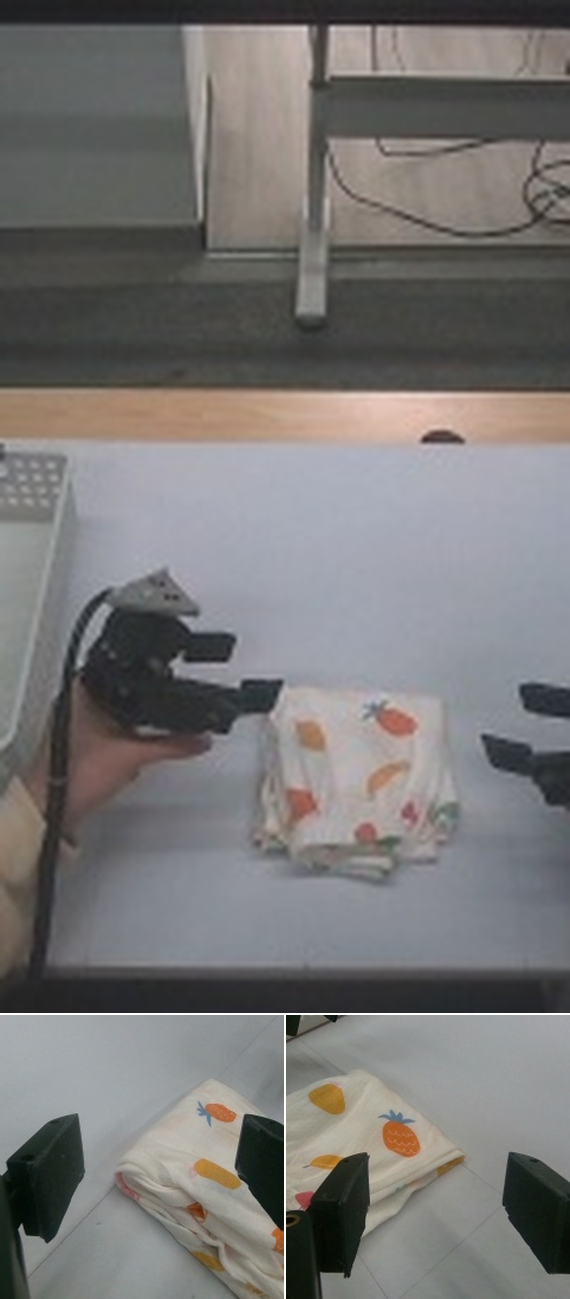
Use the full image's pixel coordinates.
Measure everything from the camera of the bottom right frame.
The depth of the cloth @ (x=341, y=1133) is 19.7 cm.
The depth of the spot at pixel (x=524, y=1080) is 24.1 cm.
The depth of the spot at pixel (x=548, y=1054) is 26.2 cm.
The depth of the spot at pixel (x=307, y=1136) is 19.4 cm.
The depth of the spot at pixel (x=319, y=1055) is 31.7 cm.
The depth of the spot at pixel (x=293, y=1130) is 19.2 cm.
